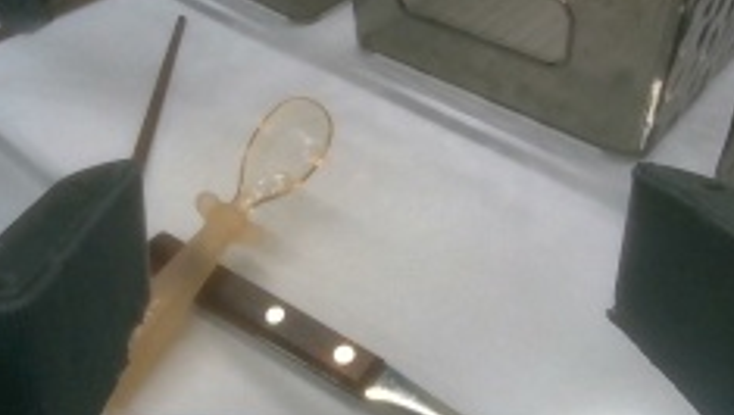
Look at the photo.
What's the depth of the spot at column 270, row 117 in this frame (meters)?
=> 0.297 m
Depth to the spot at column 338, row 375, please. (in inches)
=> 8.1 in
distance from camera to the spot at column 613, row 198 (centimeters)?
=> 25.8 cm
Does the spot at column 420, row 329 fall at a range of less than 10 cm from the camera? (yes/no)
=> no
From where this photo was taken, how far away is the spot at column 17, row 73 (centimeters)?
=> 34.9 cm
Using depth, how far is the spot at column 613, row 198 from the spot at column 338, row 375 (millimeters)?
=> 125 mm
